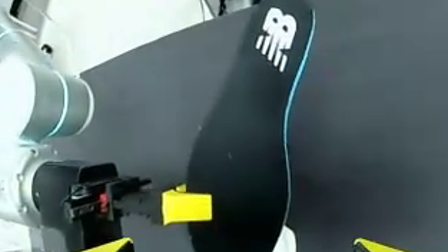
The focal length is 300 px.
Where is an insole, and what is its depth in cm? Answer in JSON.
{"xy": [248, 136], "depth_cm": 24.1}
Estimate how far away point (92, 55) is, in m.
1.94
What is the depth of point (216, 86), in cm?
62.3
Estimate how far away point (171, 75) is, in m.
0.67
